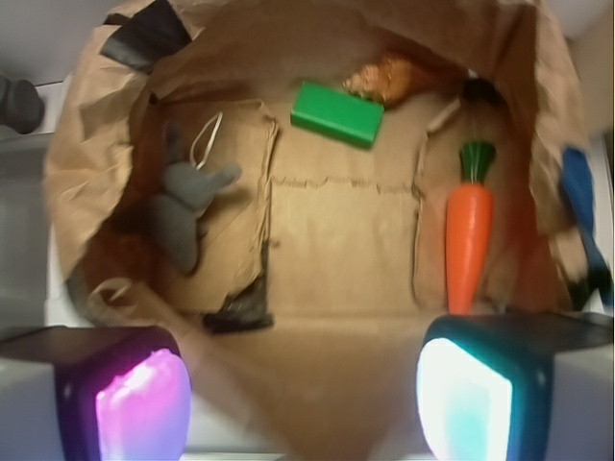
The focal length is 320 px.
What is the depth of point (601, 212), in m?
0.23
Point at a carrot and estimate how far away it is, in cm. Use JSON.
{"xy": [468, 240], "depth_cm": 20.6}
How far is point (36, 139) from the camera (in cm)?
26.0
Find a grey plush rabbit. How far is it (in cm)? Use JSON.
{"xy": [183, 206], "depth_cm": 19.9}
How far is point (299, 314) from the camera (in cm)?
22.1
